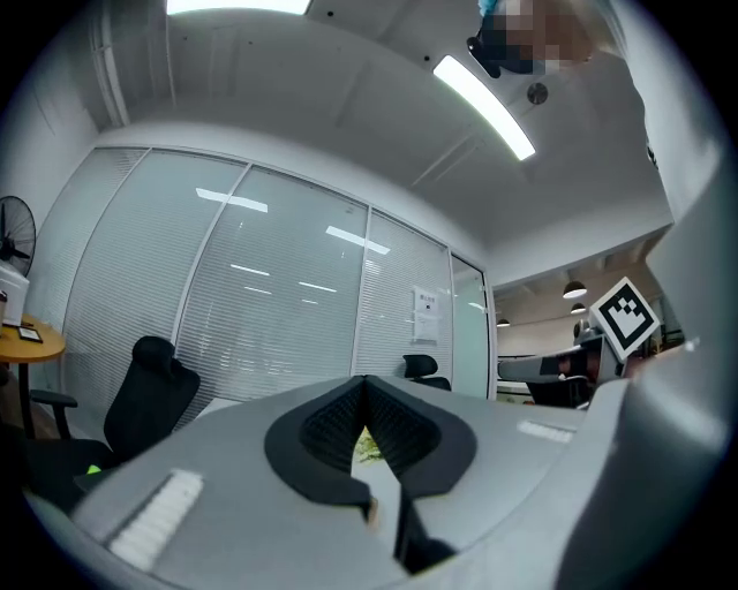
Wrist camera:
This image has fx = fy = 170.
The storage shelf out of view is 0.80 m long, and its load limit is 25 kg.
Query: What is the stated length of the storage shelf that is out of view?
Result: The storage shelf is stated to be 0.80 m long.
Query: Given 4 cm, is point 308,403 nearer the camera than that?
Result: No
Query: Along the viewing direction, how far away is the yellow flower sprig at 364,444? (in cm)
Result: 50.5
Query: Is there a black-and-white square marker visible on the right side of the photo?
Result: Yes, there is.
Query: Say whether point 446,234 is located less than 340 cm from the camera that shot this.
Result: Yes
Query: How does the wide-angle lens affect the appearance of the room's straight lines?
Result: They appear curved by fisheye distortion.
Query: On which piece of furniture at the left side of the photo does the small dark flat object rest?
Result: On the round wooden table.
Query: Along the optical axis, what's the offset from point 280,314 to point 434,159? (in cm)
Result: 104.8
